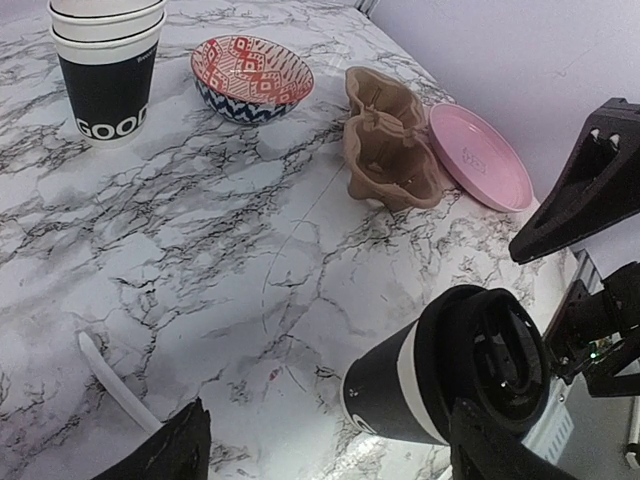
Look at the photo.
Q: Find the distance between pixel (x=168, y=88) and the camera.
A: Depth: 0.299 m.
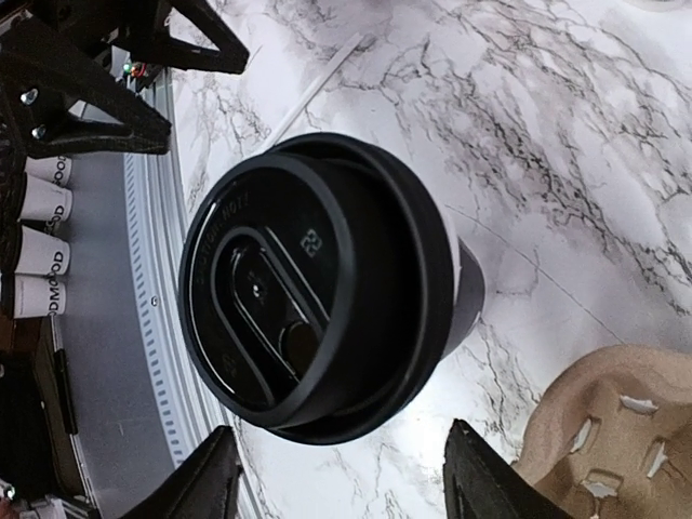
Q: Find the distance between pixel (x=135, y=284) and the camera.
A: Depth: 0.379 m.
